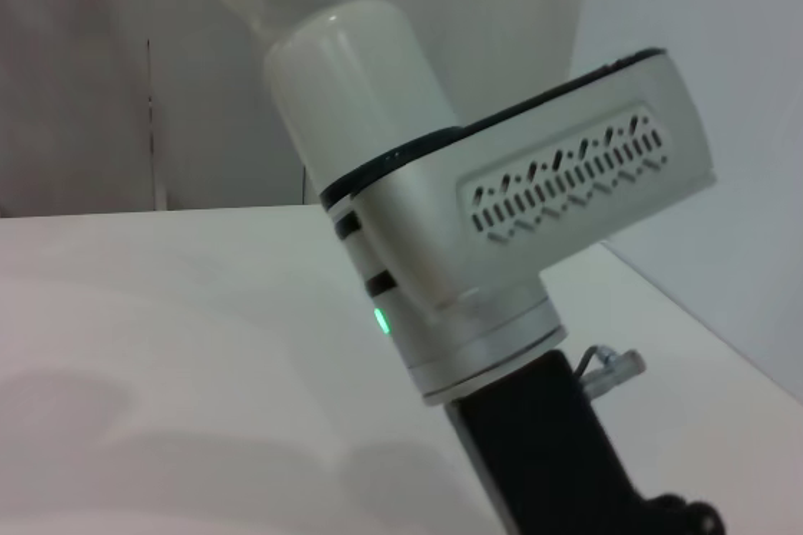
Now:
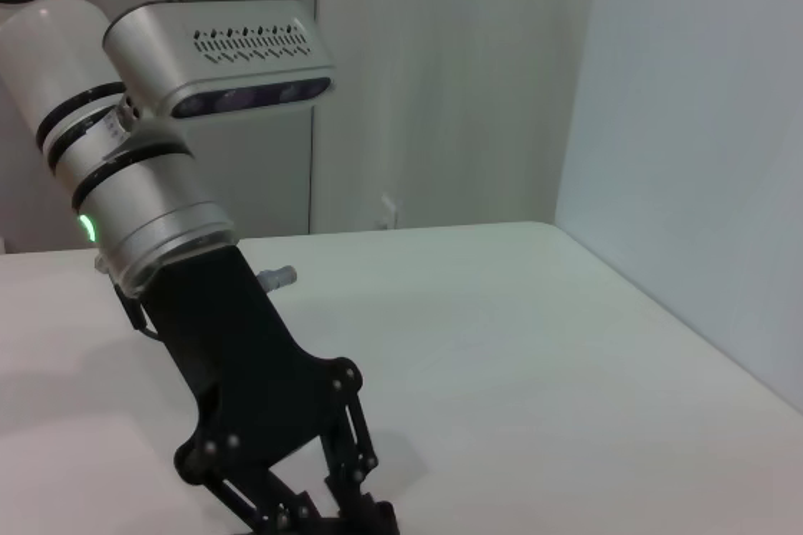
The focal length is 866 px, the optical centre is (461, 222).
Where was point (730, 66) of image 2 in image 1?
[719, 46]
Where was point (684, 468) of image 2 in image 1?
[662, 433]
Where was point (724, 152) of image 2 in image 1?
[711, 130]
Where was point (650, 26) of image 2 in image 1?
[642, 4]
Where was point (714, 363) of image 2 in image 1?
[696, 335]
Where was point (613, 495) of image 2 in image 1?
hidden
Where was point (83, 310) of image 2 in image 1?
[82, 272]
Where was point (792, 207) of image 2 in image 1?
[774, 184]
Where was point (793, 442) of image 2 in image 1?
[768, 411]
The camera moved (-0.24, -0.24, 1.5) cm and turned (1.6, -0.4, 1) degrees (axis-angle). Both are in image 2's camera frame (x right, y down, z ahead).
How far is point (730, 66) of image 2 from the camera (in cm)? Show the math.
Same point in image 1: (719, 46)
Lens distortion: small
With the camera's turn undone = (719, 46) rotated by (-1.6, 0.4, -1) degrees = (721, 66)
Disparity in x = 721 - 730 = -9 px, too small to triangulate
Depth by eye ≈ 62.5 cm
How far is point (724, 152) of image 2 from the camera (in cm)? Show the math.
Same point in image 1: (711, 130)
Lens distortion: small
With the camera's turn undone = (711, 130) rotated by (-1.6, 0.4, -1) degrees = (715, 150)
Disparity in x = 715 - 724 = -9 px, too small to triangulate
Depth by eye ≈ 63.5 cm
